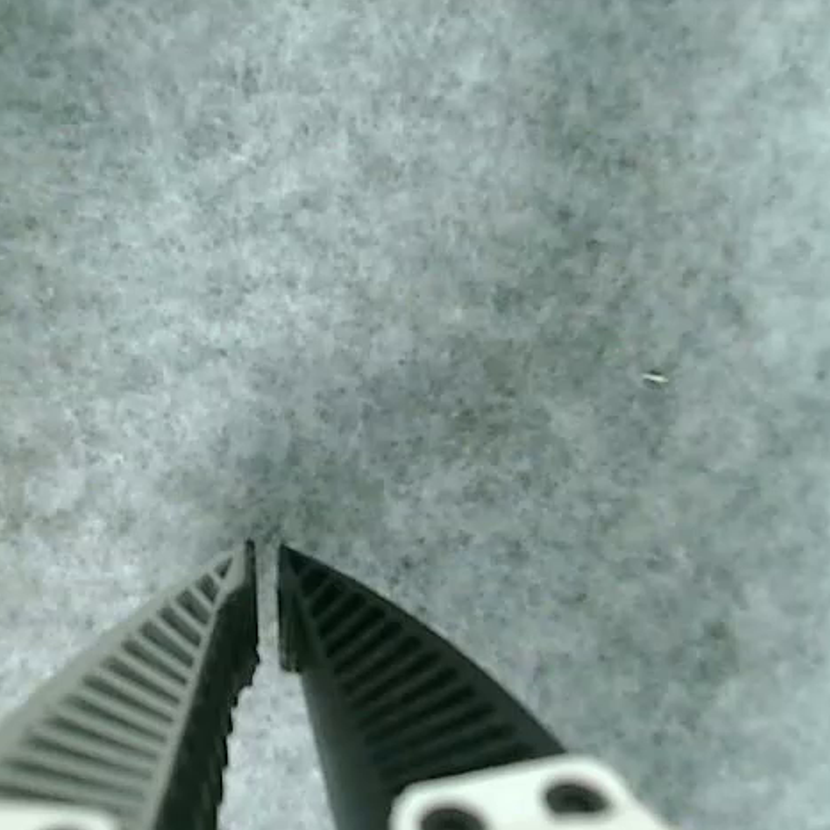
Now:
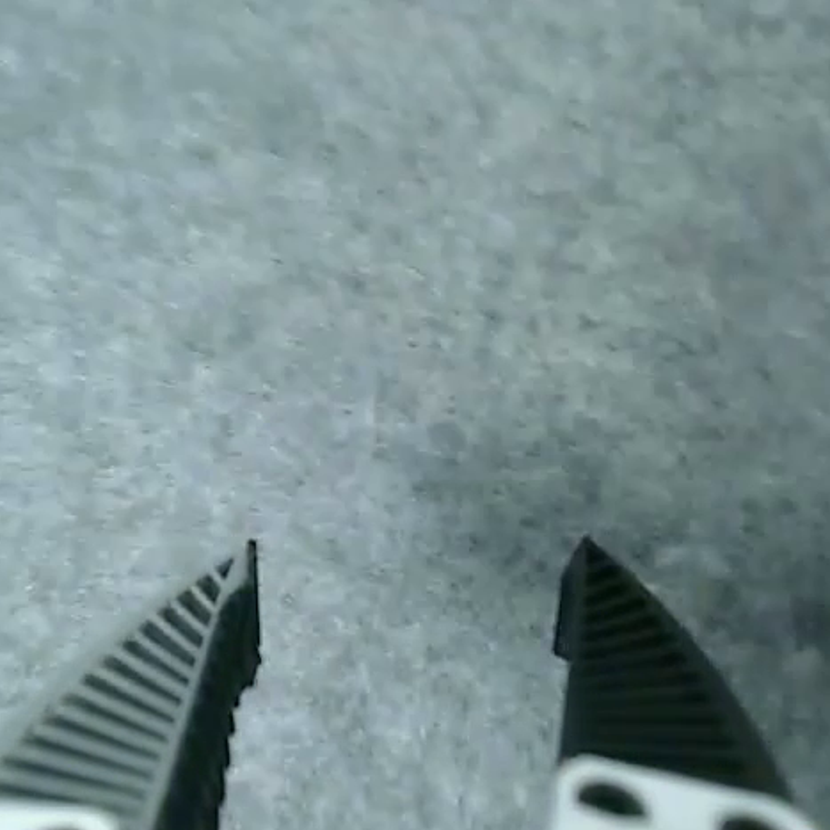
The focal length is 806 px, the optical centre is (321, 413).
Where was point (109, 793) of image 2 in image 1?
on the gripper
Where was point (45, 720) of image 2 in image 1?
on the gripper
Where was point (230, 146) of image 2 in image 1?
out of view
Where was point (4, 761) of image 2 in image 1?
on the gripper
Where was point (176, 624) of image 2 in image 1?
on the gripper
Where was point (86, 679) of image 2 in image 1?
on the gripper
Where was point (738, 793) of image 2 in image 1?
on the gripper
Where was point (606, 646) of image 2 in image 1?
on the gripper
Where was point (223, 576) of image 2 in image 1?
on the gripper
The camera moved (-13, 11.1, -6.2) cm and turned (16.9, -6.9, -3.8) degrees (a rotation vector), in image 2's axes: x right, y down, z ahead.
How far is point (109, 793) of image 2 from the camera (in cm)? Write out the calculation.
Match in image 1: it moves with the camera, so can't triangulate
Depth ≈ 7.8 cm
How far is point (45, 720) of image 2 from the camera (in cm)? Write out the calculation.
Match in image 1: it moves with the camera, so can't triangulate
Depth ≈ 8.8 cm
